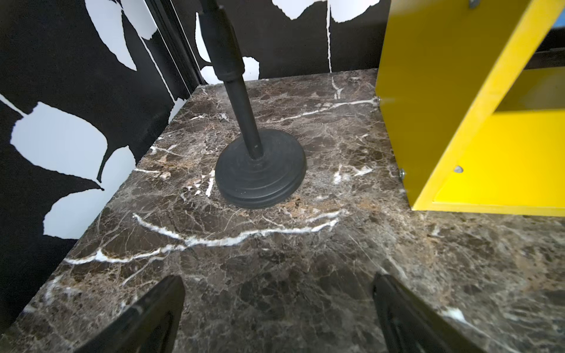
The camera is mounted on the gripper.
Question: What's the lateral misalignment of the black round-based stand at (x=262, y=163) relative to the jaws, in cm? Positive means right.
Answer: -1.7

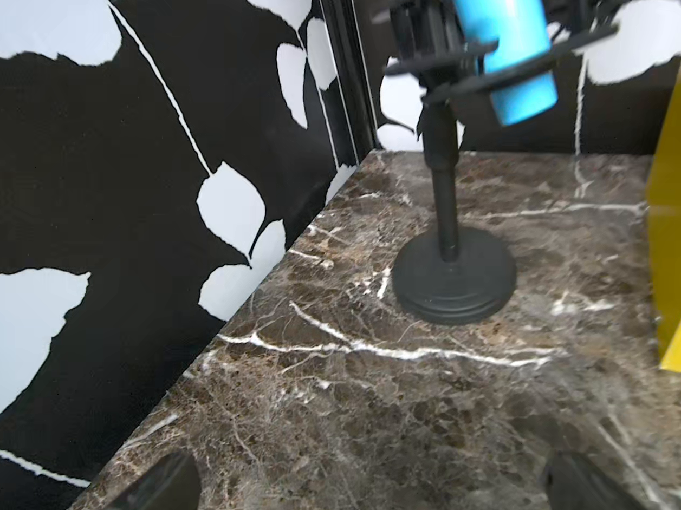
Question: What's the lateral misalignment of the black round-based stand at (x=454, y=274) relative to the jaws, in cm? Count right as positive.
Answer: 7.0

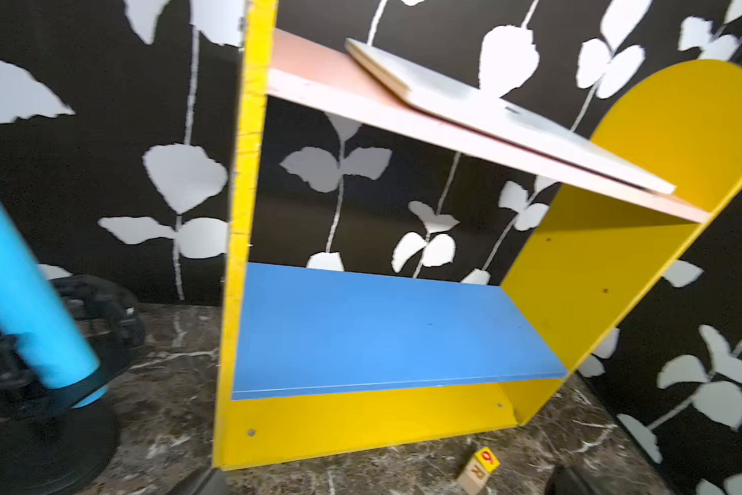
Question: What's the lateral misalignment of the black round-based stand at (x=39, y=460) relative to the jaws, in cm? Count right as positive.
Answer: -34.4

